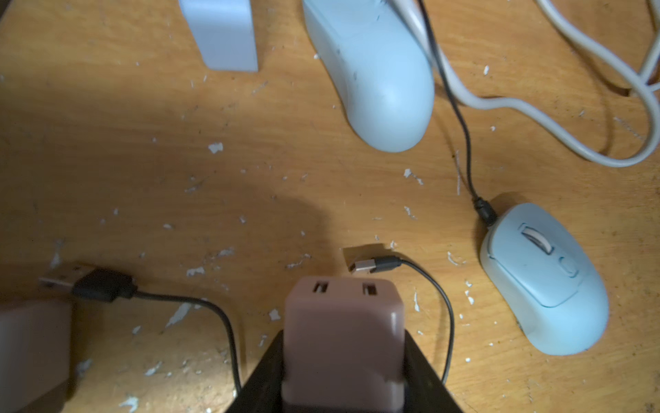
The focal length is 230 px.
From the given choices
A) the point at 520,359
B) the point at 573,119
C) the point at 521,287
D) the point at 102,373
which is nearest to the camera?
the point at 102,373

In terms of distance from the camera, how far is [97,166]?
0.354ft

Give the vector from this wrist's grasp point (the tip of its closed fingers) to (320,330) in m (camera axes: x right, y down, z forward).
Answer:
(-0.006, -0.015, -0.023)

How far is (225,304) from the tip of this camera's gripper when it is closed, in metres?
0.06

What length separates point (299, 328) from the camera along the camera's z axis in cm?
7.3

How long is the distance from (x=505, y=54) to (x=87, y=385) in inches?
12.44

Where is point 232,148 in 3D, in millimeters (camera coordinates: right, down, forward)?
(-57, -30, 124)

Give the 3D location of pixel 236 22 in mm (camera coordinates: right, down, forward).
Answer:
(-40, -69, 91)

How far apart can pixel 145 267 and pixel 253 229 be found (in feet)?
0.17

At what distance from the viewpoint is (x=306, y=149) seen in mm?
135

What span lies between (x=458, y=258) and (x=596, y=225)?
0.14m

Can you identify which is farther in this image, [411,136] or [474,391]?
[474,391]

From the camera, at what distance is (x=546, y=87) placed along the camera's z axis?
19.4cm

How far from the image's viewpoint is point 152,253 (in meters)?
0.11

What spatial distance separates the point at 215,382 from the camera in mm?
113

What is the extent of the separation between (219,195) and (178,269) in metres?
0.04

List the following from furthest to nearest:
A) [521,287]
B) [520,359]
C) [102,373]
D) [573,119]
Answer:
[573,119] → [520,359] → [521,287] → [102,373]

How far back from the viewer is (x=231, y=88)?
4.98 inches

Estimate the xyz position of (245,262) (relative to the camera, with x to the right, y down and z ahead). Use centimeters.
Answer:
(-4.9, 2.6, 12.2)

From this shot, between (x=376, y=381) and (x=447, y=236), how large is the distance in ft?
0.36

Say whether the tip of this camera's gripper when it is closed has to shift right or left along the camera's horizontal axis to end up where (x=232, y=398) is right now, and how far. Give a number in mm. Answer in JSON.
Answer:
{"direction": "left", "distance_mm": 53}

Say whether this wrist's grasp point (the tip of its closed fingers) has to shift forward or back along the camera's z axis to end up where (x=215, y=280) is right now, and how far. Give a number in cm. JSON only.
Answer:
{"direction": "forward", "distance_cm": 2.2}

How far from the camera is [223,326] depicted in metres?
0.12

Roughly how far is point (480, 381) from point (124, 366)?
20.1 centimetres

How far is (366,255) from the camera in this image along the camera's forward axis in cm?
14.0

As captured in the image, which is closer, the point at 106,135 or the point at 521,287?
the point at 106,135

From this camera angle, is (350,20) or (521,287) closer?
(350,20)
